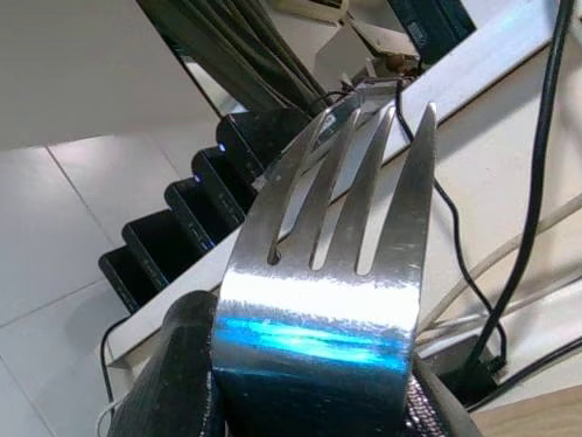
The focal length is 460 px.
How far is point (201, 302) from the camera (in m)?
0.079
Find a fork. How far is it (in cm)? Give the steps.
Location: (313, 341)
Edge pixels: (216, 313), (412, 341)
Apparent size = sqrt((412 - 216)^2 + (341 - 313)^2) = 198 px
Real size ≈ 2.7 cm
Distance from the camera = focal length * real size / apparent size = 460 * 2.7 / 198 = 6.3 cm
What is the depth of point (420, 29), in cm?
40.2
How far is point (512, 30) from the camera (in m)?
0.314
